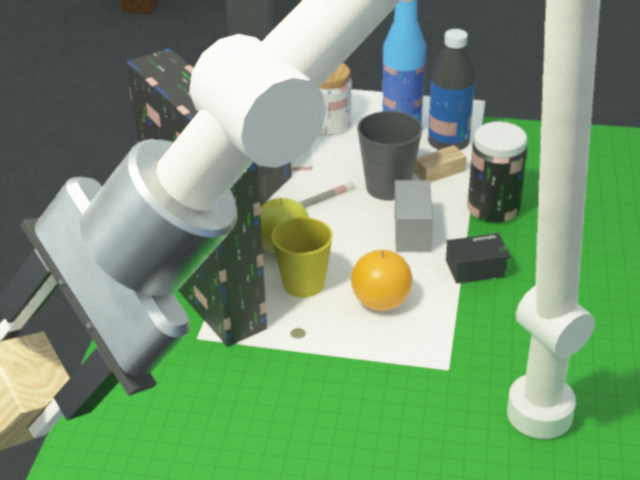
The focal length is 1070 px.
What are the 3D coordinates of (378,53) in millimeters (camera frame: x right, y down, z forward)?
(188, -599, 3435)

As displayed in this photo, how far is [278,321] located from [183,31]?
2.47m

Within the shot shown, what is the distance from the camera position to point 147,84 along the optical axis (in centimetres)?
115.2

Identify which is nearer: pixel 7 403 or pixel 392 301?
pixel 7 403

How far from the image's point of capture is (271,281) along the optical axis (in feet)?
4.37

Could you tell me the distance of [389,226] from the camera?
1.42 metres

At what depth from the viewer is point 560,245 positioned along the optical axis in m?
0.97

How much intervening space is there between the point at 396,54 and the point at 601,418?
60.6 centimetres

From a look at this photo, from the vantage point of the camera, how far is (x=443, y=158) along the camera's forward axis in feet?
4.91

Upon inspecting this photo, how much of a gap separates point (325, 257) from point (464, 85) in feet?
1.23

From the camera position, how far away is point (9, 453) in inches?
84.27

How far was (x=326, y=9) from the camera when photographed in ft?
1.92

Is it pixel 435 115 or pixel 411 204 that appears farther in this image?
pixel 435 115

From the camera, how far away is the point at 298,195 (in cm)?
147.6

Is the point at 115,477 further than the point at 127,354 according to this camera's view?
Yes

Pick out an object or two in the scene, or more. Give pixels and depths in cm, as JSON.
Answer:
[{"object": "block", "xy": [413, 216], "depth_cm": 134.1}, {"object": "box", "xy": [477, 258], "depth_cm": 130.7}]

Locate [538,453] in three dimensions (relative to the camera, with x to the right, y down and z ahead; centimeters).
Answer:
(22.6, 22.1, 110.9)

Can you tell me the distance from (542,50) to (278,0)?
944 millimetres
